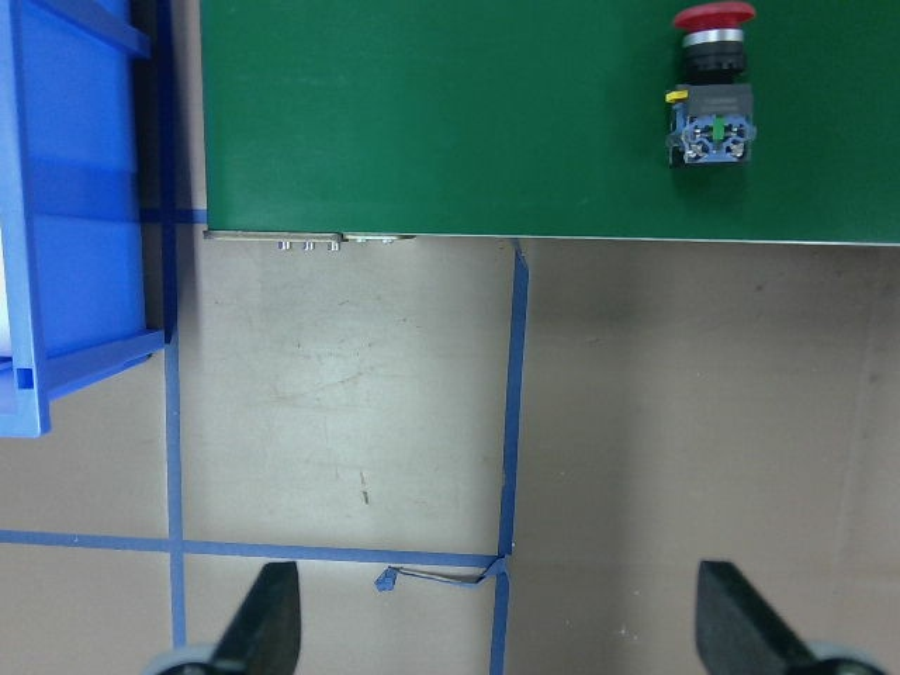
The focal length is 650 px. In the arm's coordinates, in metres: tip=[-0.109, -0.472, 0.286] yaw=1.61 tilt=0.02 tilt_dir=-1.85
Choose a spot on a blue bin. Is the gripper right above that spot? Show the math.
Blue bin: pixel (71, 225)
Where the gripper would land: (482, 377)
Offset right in the image ≈ -0.226 m
Offset up in the image ≈ 0.103 m
Image right, in the arm's axes = (cos(yaw), sin(yaw)) = (cos(1.61), sin(1.61)) = (-0.039, 0.999)
Image up, in the arm's axes = (-sin(yaw), cos(yaw)) = (-0.999, -0.039)
Move = offset right × image right + offset up × image up = -0.226 × (-0.039, 0.999) + 0.103 × (-0.999, -0.039) = (-0.094, -0.230) m
Target = tip + move = (-0.109, -0.472) + (-0.094, -0.230) = (-0.203, -0.702) m
Distance to move = √((-0.094)² + (-0.230)²) = 0.248 m
Lined up (within 0.02 m)? 0.248 ≥ 0.02, so no
